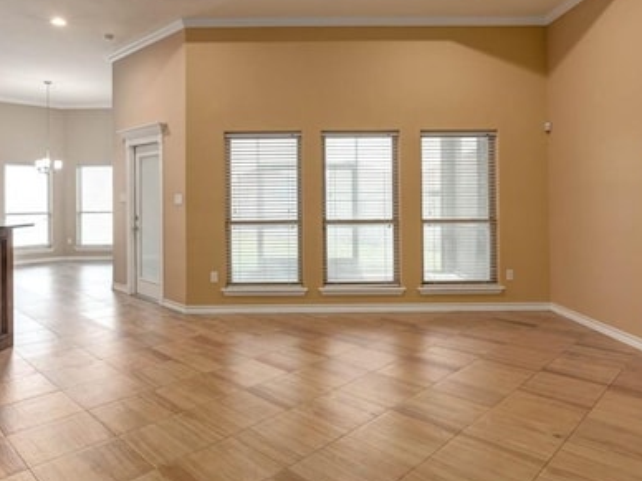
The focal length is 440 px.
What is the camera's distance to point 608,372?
3589 mm

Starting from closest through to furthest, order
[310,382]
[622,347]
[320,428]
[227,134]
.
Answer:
[320,428] → [310,382] → [622,347] → [227,134]

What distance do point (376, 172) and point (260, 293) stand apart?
1935mm

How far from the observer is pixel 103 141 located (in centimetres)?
918

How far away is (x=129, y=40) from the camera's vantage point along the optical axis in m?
5.37

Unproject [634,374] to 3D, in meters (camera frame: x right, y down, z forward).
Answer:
(2.30, 0.97, 3.58)

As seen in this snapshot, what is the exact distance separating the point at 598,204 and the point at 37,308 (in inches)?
251

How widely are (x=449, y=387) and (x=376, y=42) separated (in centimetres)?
370

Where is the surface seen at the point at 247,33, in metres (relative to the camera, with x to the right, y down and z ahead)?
(-0.86, -2.39, 4.79)

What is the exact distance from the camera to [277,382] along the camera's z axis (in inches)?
128

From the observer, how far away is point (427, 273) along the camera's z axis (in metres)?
5.24

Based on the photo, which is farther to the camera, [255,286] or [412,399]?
[255,286]

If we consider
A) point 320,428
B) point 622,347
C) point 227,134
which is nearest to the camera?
point 320,428

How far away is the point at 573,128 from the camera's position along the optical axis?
4.73 meters

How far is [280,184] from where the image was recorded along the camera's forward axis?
5059mm

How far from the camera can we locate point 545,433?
105 inches

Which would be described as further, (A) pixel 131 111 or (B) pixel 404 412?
(A) pixel 131 111

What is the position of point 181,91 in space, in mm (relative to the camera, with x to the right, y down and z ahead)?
(-1651, -1749, 4868)

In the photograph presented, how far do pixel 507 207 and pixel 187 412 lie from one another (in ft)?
13.3

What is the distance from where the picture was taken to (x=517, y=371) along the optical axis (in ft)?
11.7

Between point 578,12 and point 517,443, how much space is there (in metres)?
4.27

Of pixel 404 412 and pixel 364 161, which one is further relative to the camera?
pixel 364 161

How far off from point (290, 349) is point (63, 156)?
7.94m
